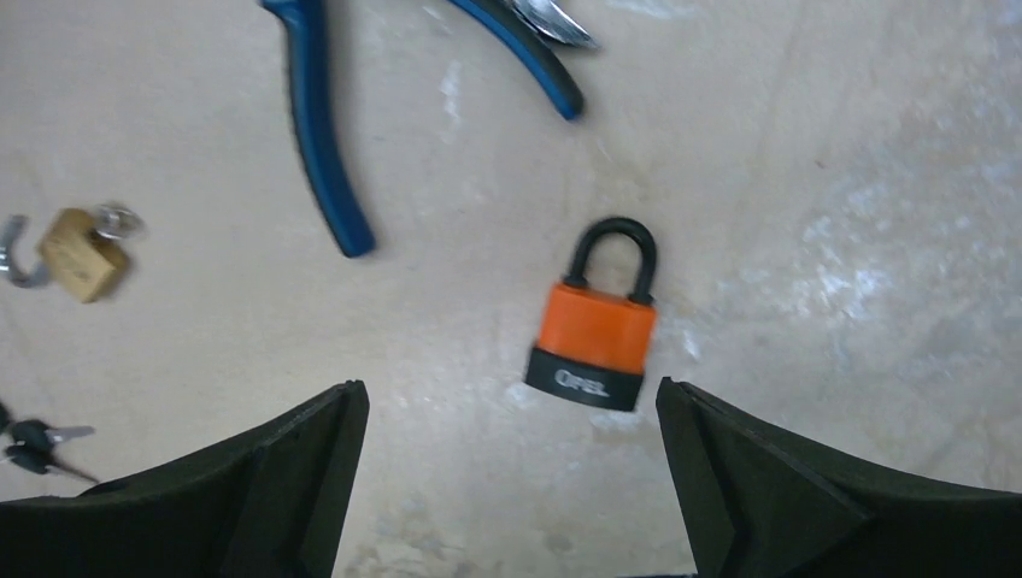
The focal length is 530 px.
the padlock at (587, 360)-the key at (33, 434) closer to camera ... padlock
grip width for the padlock at (587, 360) (m) ... 0.04
the padlock at (587, 360) len (m) ... 0.07
